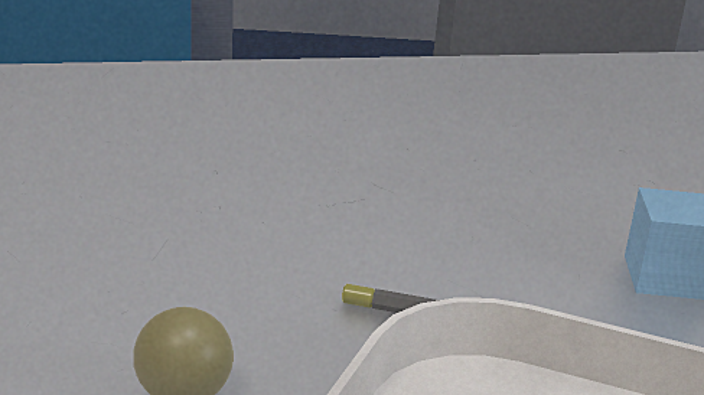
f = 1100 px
Which one's further back, the ball at [183, 356] or the surface at [117, 322]?
=> the surface at [117, 322]
Depth reading at the surface at [323, 369], in centimeters?
=> approximately 47.6 cm
What depth would a depth sensor at the camera report for the cube at [678, 244], in centimeters?
=> approximately 54.6 cm
Distance of the surface at [700, 182] from the lens, in centimeters?
=> approximately 69.8 cm
does the camera sit more than 20 cm from the surface at [683, 293]
Reply YES or NO.
=> YES
What depth would a depth sensor at the camera report for the surface at [351, 330], in centimeters?
=> approximately 50.6 cm
Quick one: depth of the surface at [346, 316], in centimeters?
=> approximately 51.8 cm
Can you measure the ball at [183, 356] to the cube at [678, 244], in centimeters?
=> approximately 26.1 cm
